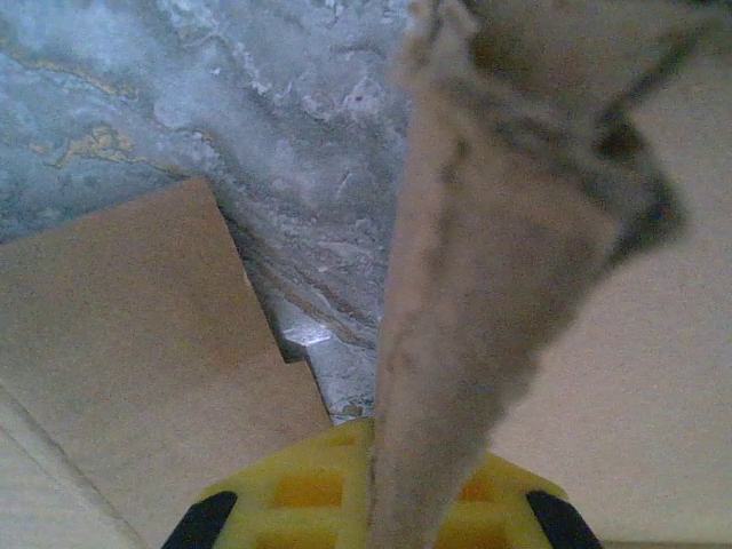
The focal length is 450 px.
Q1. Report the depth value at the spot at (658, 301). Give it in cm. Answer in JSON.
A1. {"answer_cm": 11.7}

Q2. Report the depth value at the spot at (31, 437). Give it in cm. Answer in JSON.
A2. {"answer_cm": 8.7}

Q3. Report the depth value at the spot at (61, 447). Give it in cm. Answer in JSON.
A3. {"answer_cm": 9.0}

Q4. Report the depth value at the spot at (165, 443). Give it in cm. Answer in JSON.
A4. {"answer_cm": 9.9}

